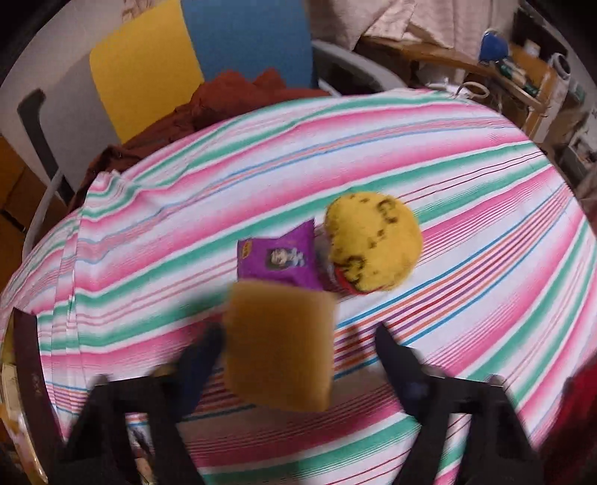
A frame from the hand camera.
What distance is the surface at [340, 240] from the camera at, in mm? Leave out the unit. 111
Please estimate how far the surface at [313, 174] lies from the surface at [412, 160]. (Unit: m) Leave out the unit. 0.107
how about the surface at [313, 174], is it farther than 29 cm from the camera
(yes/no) No
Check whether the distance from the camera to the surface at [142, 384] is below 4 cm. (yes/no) No
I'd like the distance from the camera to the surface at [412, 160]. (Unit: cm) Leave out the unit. 20.1
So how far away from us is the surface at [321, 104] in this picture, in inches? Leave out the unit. 9.9
